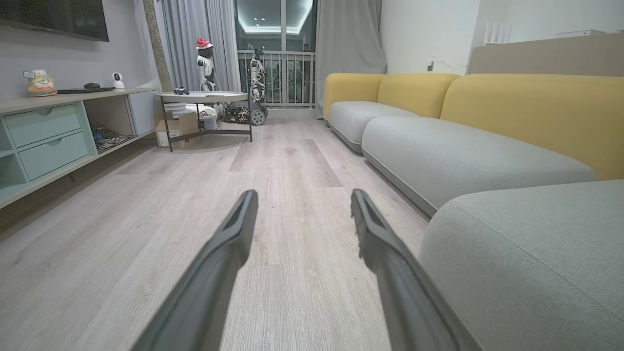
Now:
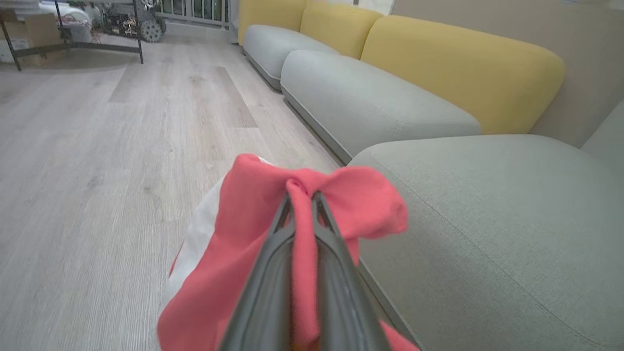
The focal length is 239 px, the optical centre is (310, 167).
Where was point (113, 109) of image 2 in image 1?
[232, 176]
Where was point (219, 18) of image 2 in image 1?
[308, 101]
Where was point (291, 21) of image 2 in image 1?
[369, 94]
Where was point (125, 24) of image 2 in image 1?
[239, 114]
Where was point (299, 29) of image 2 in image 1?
[376, 100]
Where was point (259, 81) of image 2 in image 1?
[342, 147]
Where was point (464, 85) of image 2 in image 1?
[564, 130]
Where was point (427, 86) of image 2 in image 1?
[520, 135]
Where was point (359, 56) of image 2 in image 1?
[438, 116]
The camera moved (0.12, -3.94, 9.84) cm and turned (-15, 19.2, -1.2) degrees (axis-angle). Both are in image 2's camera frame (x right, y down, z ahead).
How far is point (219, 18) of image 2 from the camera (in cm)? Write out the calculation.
Match in image 1: (308, 101)
Lens distortion: small
Without the rotation = (308, 101) rotated by (15, -19.2, 1.2) degrees = (221, 18)
Shift in x = 221 - 219 = 2 px, too small to triangulate
Depth ~ 330.9 cm
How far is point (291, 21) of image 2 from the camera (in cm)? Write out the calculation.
Match in image 1: (369, 94)
Lens distortion: small
Without the rotation = (369, 94) rotated by (15, -19.2, 1.2) degrees = (292, 21)
Shift in x = 292 - 291 = 1 px, too small to triangulate
Depth ~ 263.1 cm
